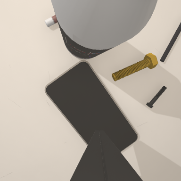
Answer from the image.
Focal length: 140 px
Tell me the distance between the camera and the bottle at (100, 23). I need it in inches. 2.3 in
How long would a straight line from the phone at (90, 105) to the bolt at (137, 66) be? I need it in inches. 3.3 in
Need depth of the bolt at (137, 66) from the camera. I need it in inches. 7.3 in
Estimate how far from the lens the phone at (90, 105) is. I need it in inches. 7.5 in
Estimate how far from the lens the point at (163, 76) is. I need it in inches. 8.1 in
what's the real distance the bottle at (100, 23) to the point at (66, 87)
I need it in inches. 5.2 in
